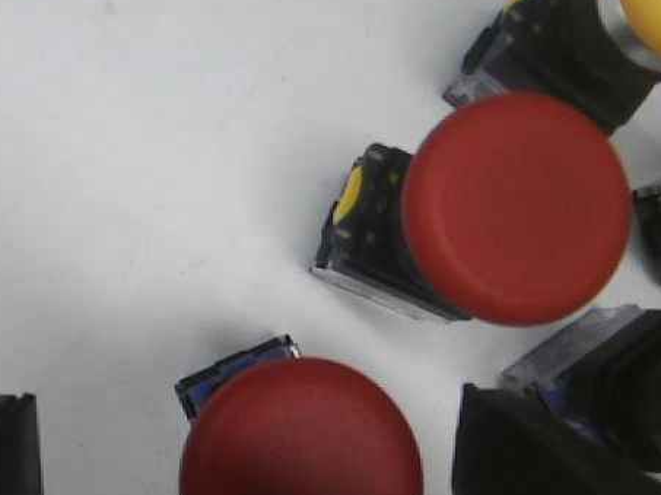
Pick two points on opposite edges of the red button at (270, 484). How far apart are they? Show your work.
Real size ~ 3.7 cm
Opposite edges: (180, 484), (420, 484)
Apparent size = 420 - 180 = 240 px
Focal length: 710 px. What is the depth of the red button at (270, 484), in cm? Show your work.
Distance = focal length * real size / apparent size = 710 * 3.7 / 240 = 10.9 cm
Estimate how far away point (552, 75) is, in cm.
15.8
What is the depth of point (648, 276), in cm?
19.9
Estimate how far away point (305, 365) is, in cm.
11.3
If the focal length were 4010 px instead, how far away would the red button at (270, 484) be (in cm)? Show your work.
Distance = focal length * real size / apparent size = 4010 * 3.7 / 240 = 61.8 cm
